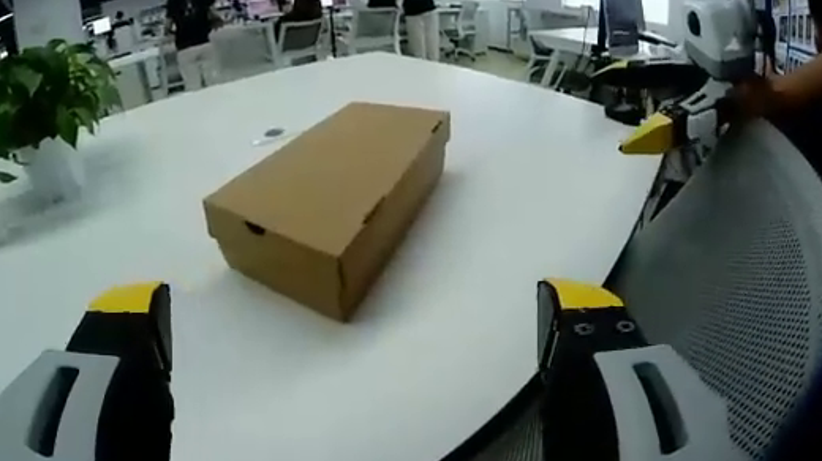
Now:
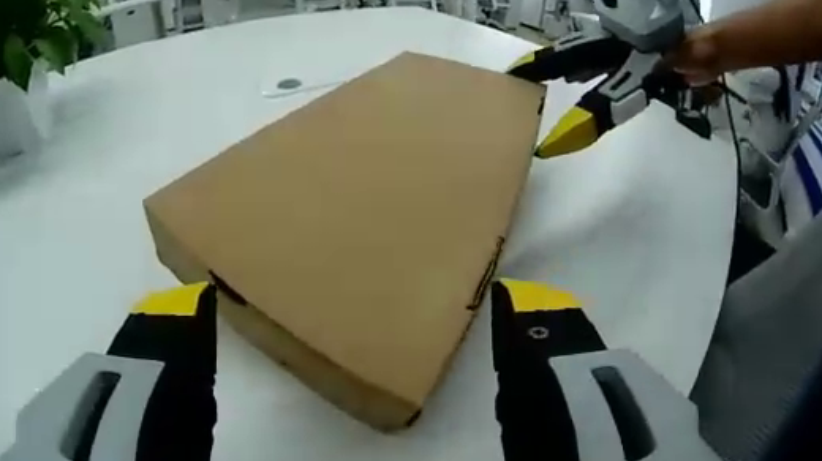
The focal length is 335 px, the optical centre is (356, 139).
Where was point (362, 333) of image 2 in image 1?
[314, 232]
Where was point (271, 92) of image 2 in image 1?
[260, 141]
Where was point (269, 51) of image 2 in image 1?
[255, 106]
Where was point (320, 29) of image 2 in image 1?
[297, 82]
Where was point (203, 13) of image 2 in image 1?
[181, 70]
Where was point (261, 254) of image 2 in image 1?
[269, 210]
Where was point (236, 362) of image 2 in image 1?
[256, 296]
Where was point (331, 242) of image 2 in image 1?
[301, 202]
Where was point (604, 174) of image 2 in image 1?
[515, 168]
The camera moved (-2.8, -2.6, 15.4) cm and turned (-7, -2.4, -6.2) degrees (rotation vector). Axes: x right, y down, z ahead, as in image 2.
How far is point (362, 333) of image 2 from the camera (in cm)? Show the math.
In image 1: (314, 232)
Lens distortion: too large to triangulate
Depth ~ 9.3 cm
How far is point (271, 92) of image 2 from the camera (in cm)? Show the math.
In image 1: (260, 141)
Lens distortion: small
Corrected for the turn = (260, 141) rotated by (7, 2.4, 6.2) degrees = (277, 91)
Parallax in x = 277 - 271 = 6 px, too small to triangulate
Depth ~ 47.7 cm
